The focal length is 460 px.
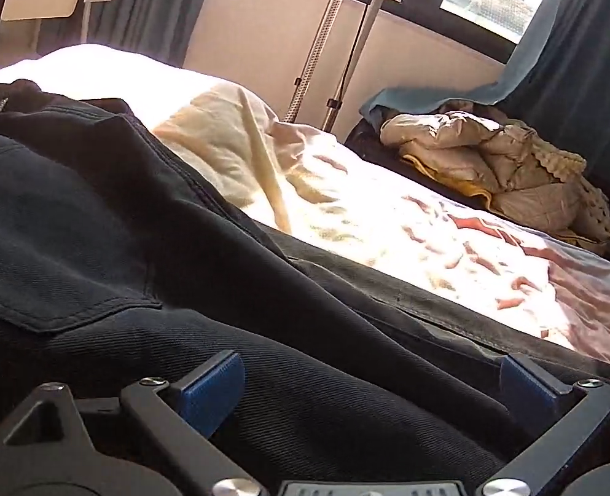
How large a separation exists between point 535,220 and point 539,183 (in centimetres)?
12.4

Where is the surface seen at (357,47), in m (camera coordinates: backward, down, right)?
(-1.348, -0.627, 0.151)

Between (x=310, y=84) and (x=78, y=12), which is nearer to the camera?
(x=78, y=12)

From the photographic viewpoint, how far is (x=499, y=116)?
1.435m

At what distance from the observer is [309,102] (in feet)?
5.305

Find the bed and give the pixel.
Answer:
[438, 236]

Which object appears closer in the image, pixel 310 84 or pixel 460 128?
pixel 460 128

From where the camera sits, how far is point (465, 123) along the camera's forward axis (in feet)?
3.980

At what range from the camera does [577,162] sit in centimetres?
121.1

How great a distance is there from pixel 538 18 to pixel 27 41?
1.703 metres

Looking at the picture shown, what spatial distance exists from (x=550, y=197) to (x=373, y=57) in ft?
2.860

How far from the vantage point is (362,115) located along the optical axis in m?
1.555

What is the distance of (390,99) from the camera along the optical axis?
64.16 inches

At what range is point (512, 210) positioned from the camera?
123.4 cm

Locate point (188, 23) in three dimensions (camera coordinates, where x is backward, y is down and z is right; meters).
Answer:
(-1.626, -0.868, -0.484)

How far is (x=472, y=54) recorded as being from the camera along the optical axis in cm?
158.8

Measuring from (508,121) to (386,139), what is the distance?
0.454 metres
